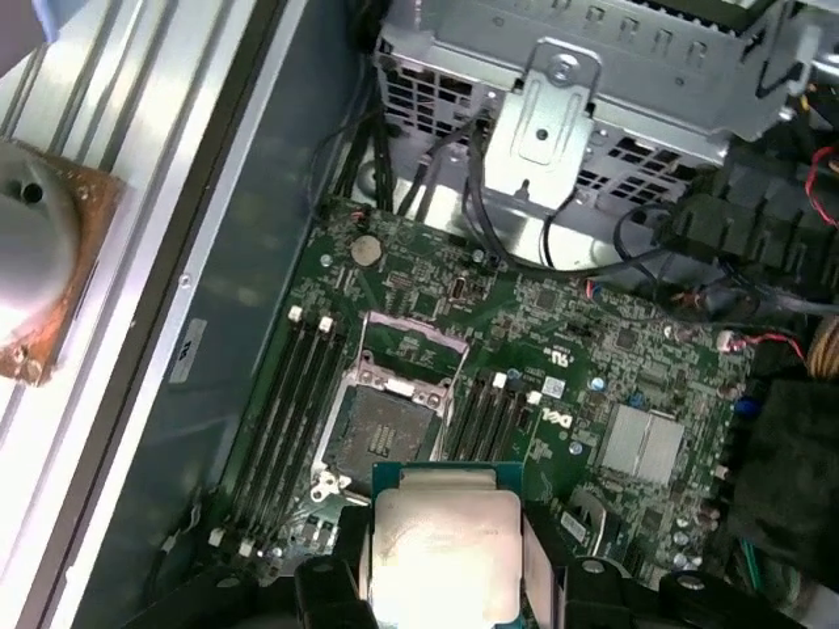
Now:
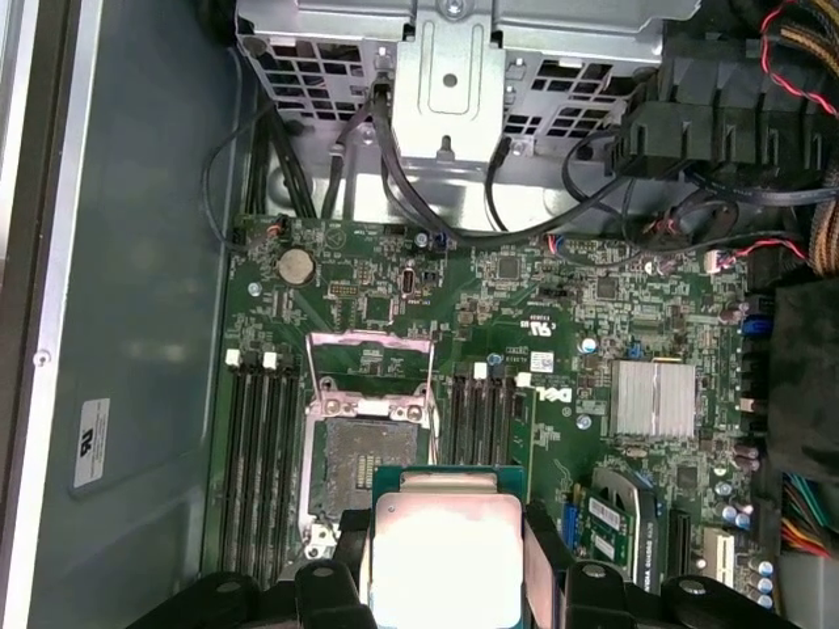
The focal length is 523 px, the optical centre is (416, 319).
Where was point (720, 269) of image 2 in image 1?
[730, 349]
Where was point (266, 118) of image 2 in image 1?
[373, 118]
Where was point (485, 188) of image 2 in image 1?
[544, 225]
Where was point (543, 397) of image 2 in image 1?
[546, 417]
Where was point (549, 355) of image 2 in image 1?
[561, 383]
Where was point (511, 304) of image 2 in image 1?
[540, 331]
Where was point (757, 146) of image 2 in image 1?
[784, 254]
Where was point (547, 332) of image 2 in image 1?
[564, 363]
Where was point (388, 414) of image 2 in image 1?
[411, 396]
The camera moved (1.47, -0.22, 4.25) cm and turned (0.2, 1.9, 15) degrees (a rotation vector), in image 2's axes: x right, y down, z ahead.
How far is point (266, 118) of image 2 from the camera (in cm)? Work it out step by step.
Match in image 1: (373, 118)
Lens distortion: small
Without the rotation = (373, 118) rotated by (-0.2, -1.9, -15) degrees = (305, 139)
Shift in x = 305 - 266 = 39 px
Pixels from centre = 305 - 416 = -111 px
Depth = (focal length * move right - pixels from centre * move ahead) / shift = (523 * 1.47 - (-111) * 4.25) / 39 = (768.81 - (-471.75)) / 39 = 1240.56 / 39 = 31.8 cm
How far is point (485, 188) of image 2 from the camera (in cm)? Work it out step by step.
Match in image 1: (544, 225)
Lens distortion: small
Without the rotation = (544, 225) rotated by (-0.2, -1.9, -15) degrees = (498, 200)
Shift in x = 498 - 485 = 13 px
Pixels from centre = 498 - 416 = 82 px
Depth = (focal length * move right - pixels from centre * move ahead) / shift = (523 * 1.47 - 82 * 4.25) / 13 = (768.81 - 348.5) / 13 = 420.31 / 13 = 32.3 cm
